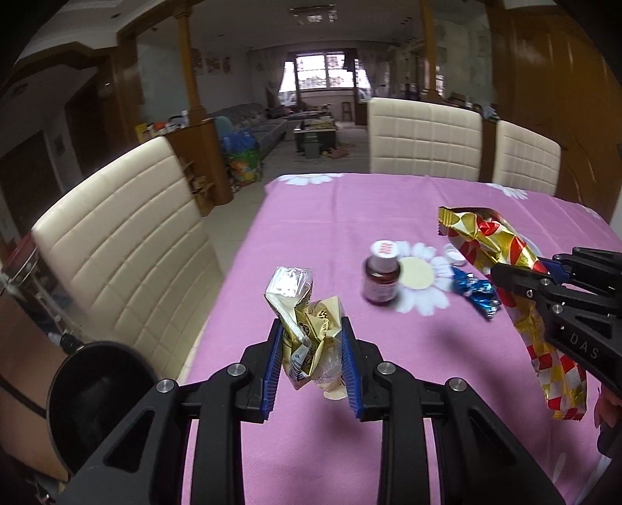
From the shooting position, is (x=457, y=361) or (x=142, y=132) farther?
(x=142, y=132)

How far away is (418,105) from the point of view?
554 millimetres

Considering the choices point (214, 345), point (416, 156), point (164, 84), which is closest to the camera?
point (214, 345)

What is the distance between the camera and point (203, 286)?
2.079ft

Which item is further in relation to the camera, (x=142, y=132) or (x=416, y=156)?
(x=142, y=132)

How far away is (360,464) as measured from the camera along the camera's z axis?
0.476 feet

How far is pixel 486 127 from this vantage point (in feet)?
4.481

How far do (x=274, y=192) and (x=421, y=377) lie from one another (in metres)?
0.470

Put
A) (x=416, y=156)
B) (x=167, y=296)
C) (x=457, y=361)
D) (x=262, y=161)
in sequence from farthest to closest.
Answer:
(x=262, y=161) > (x=416, y=156) > (x=167, y=296) > (x=457, y=361)

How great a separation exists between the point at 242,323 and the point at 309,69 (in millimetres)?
6169

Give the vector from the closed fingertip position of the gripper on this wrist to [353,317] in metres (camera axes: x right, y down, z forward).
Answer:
(0.048, 0.025, 0.133)

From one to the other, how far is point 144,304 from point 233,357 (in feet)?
1.085

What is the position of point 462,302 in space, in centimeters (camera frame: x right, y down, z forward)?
(19.2, 4.8, 25.9)

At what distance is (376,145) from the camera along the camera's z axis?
0.629 m

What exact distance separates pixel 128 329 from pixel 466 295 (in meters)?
0.582

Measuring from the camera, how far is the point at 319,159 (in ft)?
9.928

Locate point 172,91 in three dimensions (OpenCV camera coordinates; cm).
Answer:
(-138.8, -173.0, 161.1)

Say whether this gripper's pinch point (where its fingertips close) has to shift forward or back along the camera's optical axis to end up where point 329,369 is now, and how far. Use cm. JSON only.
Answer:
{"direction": "back", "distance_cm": 2.3}

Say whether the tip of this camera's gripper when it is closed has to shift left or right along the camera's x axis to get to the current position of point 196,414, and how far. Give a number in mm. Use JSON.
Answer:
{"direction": "left", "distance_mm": 38}

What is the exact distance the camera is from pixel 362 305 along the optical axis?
0.903ft

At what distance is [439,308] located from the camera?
25.8cm

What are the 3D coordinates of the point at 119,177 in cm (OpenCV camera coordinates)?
(-38.9, -17.6, 34.5)

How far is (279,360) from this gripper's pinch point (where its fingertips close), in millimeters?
38

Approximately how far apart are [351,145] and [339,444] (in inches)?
157.00

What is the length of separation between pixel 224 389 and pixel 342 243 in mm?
317

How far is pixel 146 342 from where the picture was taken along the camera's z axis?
1.343 feet

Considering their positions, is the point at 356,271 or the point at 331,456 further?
the point at 356,271
